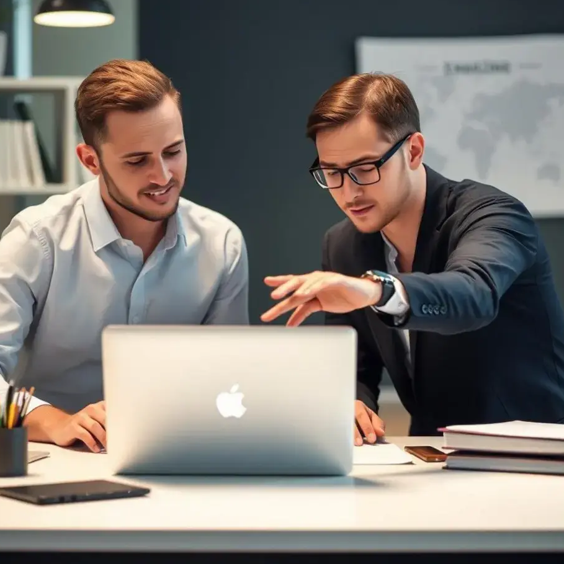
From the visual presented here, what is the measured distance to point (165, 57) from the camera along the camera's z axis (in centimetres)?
402

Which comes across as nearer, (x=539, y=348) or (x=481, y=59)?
(x=539, y=348)

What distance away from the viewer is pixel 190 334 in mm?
1497

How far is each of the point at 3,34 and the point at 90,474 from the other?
313 centimetres

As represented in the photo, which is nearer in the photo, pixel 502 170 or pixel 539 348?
pixel 539 348

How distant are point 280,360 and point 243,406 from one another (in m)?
0.09

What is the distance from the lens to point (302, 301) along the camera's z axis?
1592 mm

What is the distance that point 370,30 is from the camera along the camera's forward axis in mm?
4003

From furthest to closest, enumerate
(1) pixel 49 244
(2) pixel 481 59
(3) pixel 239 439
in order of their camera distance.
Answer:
(2) pixel 481 59 > (1) pixel 49 244 > (3) pixel 239 439

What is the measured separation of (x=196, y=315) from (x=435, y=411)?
2.02 ft

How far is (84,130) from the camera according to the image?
2.39 meters

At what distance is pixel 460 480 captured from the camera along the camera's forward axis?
1611 mm

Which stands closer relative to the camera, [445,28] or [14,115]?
[445,28]

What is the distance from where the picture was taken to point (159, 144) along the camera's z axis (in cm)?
227

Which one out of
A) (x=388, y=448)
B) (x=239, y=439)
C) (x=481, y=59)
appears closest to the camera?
(x=239, y=439)

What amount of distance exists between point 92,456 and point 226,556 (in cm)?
61

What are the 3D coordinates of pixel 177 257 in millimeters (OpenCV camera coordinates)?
(-249, -58, 2432)

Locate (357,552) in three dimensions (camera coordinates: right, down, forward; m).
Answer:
(0.09, 0.33, 1.27)

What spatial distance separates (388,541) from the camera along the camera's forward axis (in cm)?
127

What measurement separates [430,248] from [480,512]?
3.05 ft

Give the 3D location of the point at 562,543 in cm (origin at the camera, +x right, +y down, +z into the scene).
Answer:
(35, 33, 128)

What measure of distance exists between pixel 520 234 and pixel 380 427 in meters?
0.49

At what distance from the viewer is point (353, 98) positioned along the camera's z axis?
7.19ft
